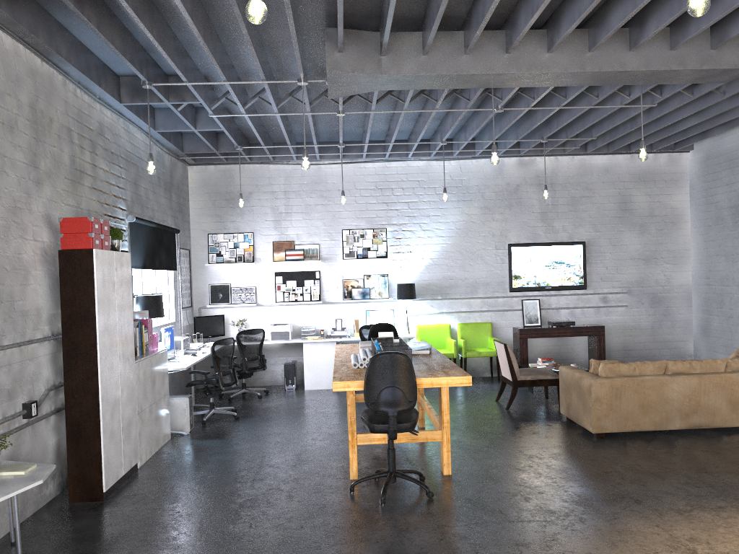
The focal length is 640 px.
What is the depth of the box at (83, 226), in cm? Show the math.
Opposite edges: (60, 225), (101, 225)
True size ≈ 33.7 cm
Size in the image = 101 − 60 = 41 px
Distance from the camera = focal length × true size ÷ size in the image = 640 × 33.7 ÷ 41 = 526.0 cm
